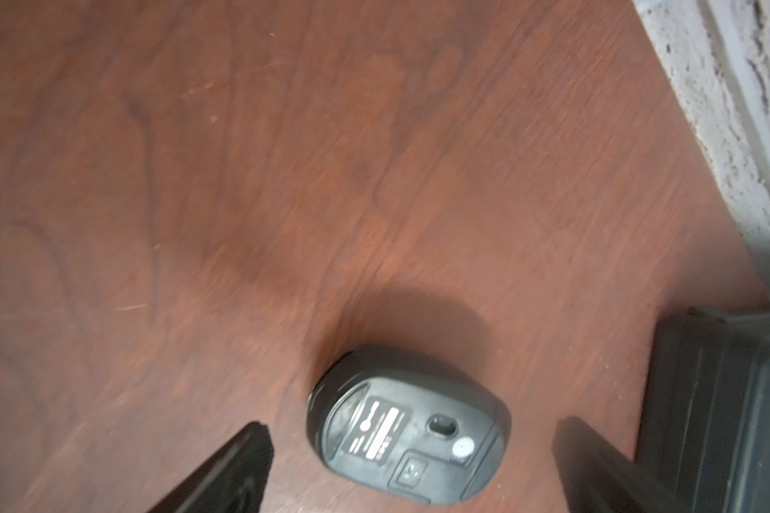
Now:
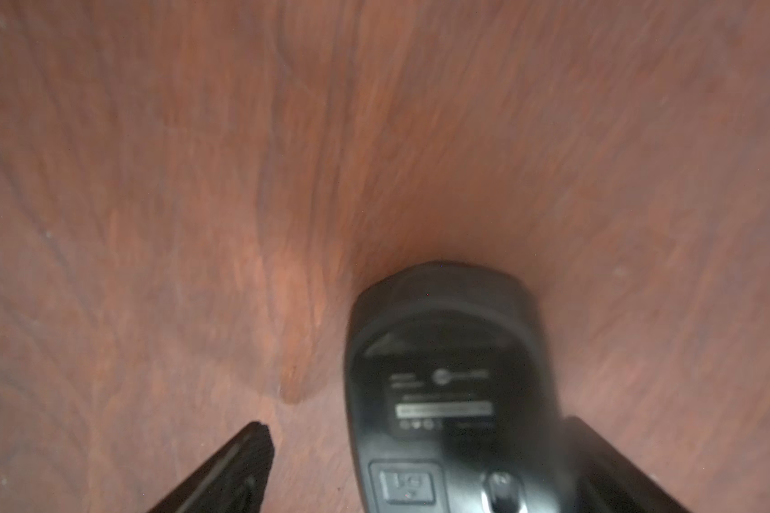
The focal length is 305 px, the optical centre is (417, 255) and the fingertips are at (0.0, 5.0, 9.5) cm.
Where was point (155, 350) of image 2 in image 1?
[195, 355]
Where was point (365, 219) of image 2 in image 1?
[388, 293]
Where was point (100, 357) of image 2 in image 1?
[138, 352]
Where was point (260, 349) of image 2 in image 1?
[284, 366]
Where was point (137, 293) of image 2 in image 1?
[207, 306]
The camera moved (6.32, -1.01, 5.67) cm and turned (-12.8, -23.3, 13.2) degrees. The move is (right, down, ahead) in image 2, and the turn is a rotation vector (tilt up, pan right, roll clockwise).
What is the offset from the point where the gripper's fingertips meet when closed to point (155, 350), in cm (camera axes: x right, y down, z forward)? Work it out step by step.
In image 1: (195, 355)
Lens distortion: small
With the camera's turn undone = (195, 355) rotated by (12.8, 23.3, -13.2) degrees = (368, 299)
Disparity in x = 368 - 155 = 213 px
Pixels from centre = 368 - 417 = -49 px
Depth = (focal length · move right - pixels from centre · move ahead) / disparity = (305 · 6.32 - (-49) · 5.67) / 213 = (1927.6 - (-277.83)) / 213 = 2205.43 / 213 = 10.4 cm
Right of the camera ≈ -9.0 cm
Down from the camera ≈ 3.0 cm
From the fingertips = (right, down, depth) - fingertips = (-9.0, 3.0, 10.4) - (0.0, 5.0, 9.5) = (-9.0, -2.0, 0.9) cm
Between the fingers? no
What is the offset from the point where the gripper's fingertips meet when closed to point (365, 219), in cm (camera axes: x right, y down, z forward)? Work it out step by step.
In image 1: (388, 293)
Lens distortion: small
With the camera's turn undone = (388, 293) rotated by (12.8, 23.3, -13.2) degrees = (517, 215)
Disparity in x = 517 - 365 = 152 px
Pixels from centre = 517 - 417 = 100 px
Depth = (focal length · move right - pixels from centre · move ahead) / disparity = (305 · 6.32 - 100 · 5.67) / 152 = (1927.6 - 567) / 152 = 1360.6 / 152 = 9.0 cm
Right of the camera = (x - centre x) · depth / focal length = (365 - 417) · 9.0 / 305 = -1.5 cm
Down from the camera = (y - centre y) · depth / focal length = (219 - 255) · 9.0 / 305 = -1.1 cm
From the fingertips = (right, down, depth) - fingertips = (-1.5, -1.1, 9.0) - (0.0, 5.0, 9.5) = (-1.5, -6.1, -0.5) cm
Between the fingers? no
